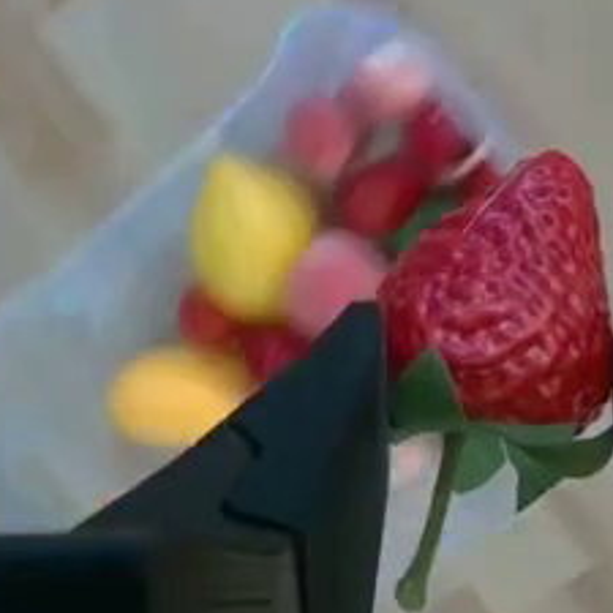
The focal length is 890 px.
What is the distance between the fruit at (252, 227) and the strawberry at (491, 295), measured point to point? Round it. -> approx. 18 centimeters
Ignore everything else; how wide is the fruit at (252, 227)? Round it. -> approx. 4 centimeters
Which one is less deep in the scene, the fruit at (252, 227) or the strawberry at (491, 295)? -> the strawberry
